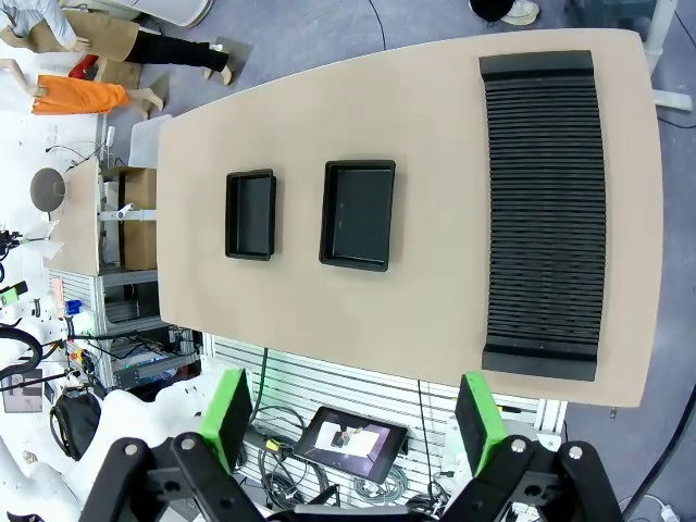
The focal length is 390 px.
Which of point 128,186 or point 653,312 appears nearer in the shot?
point 653,312

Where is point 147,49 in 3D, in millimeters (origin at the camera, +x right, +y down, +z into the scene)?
(-1000, -1099, 1525)

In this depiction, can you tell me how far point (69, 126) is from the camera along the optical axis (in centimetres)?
265.7

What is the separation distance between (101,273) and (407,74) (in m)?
2.04

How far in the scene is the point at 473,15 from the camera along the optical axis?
132.7cm

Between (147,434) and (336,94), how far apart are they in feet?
2.91

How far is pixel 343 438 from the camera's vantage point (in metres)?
0.86

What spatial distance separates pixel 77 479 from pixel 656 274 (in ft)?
4.07

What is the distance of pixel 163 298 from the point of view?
41.87 inches

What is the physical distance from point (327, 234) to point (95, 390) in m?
1.87

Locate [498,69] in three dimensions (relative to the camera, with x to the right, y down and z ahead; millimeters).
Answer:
(227, -306, 504)

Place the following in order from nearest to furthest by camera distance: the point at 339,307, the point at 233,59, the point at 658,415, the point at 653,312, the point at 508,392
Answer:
the point at 653,312
the point at 508,392
the point at 339,307
the point at 658,415
the point at 233,59

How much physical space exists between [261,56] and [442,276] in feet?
6.12

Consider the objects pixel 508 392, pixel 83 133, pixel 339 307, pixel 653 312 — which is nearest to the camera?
pixel 653 312

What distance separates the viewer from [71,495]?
2.021 ft

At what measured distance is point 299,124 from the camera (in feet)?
2.48

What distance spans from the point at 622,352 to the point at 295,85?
790 millimetres

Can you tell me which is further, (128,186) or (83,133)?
(83,133)

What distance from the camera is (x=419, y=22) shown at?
1.45 meters

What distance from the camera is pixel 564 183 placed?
1.630ft

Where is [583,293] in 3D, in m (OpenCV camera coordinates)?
(0.343, 0.032, 0.496)

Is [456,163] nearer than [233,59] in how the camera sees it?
Yes

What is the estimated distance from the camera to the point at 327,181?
27.50 inches
